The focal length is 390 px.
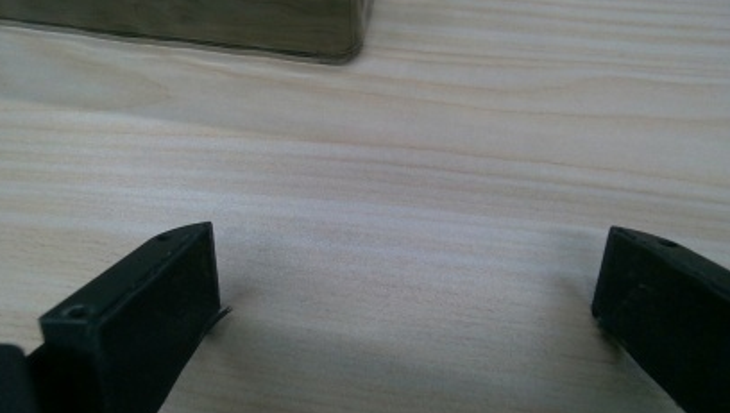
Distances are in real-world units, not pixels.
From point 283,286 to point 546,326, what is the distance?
0.215 ft

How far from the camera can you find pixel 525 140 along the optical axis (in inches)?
4.63

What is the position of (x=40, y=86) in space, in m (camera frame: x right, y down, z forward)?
(-0.108, -0.040, 0.129)

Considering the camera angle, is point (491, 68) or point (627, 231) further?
point (491, 68)

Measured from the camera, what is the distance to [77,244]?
0.341 ft

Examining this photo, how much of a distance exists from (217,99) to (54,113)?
52mm

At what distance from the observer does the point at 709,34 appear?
0.136m

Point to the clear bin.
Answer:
[254,24]

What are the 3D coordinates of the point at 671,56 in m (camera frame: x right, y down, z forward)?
(0.105, -0.051, 0.132)

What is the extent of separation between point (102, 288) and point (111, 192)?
0.068 metres

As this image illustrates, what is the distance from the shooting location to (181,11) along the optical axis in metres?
0.126

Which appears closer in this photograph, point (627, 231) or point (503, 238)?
point (627, 231)

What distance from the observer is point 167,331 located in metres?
0.063

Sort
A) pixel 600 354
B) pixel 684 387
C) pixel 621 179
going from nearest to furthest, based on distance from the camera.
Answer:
pixel 684 387 → pixel 600 354 → pixel 621 179

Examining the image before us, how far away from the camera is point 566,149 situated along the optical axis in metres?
0.116

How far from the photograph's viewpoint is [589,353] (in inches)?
3.58

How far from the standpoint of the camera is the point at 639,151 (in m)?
0.115

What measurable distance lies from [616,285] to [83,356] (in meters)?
0.089
